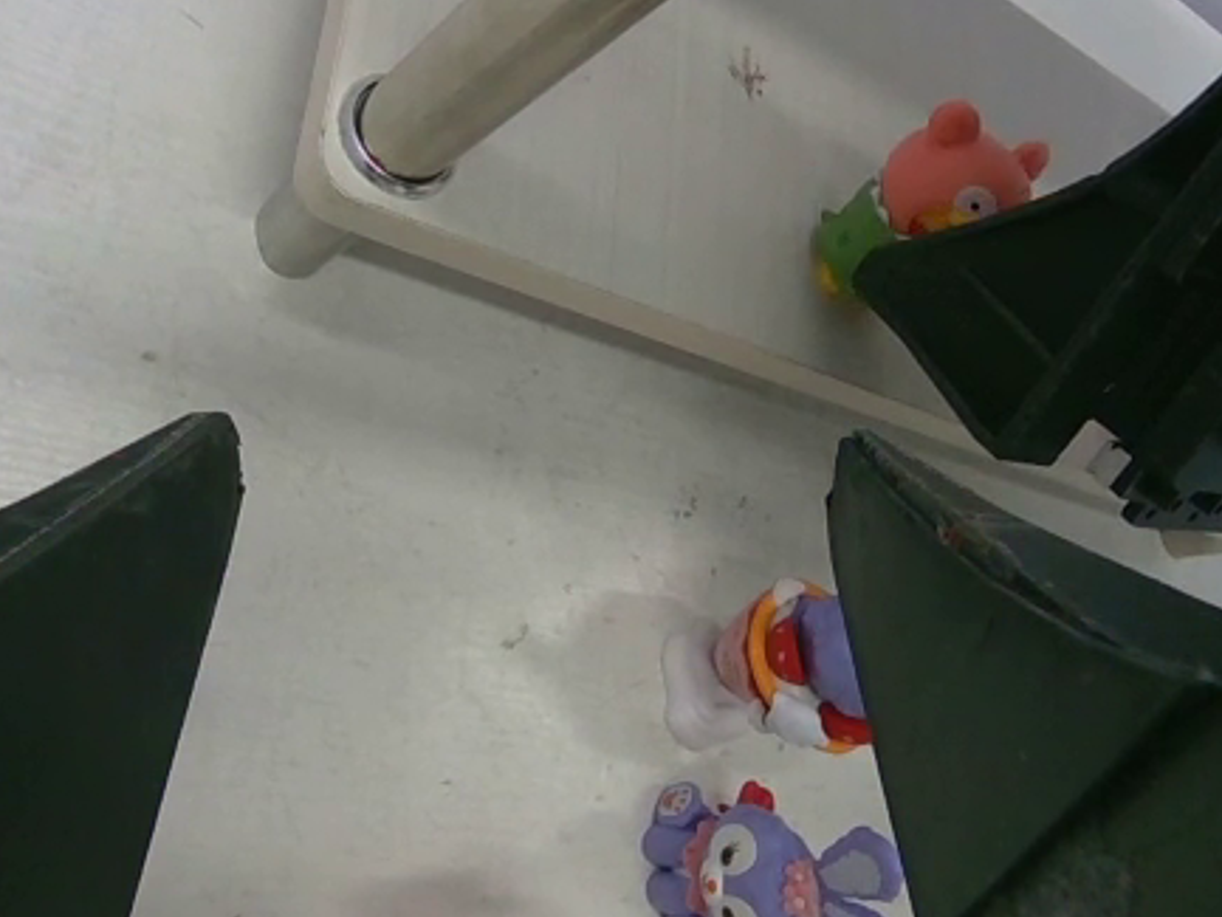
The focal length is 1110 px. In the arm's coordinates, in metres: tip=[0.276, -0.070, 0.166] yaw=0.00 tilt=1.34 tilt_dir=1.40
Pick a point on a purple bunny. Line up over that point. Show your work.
Purple bunny: pixel (757, 873)
Spot straight below the gripper: (174, 591)
Gap right in the picture: about 0.143 m
Gap up in the picture: about -0.061 m
Picture right, in the arm's axes = (cos(yaw), sin(yaw)) = (cos(0.00), sin(0.00)) = (1.000, 0.000)
Picture up, in the arm's axes = (-sin(yaw), cos(yaw)) = (0.000, 1.000)
Move = gap right * picture right + gap up * picture up = 0.143 * (1.000, 0.000) + (-0.061) * (0.000, 1.000) = (0.143, -0.061) m
Target = tip + move = (0.276, -0.070) + (0.143, -0.061) = (0.419, -0.131) m
Length of the move = sqrt(0.143^2 + (-0.061)^2) = 0.155 m
Already lined up (within 0.02 m)? 0.155 >= 0.02, so no
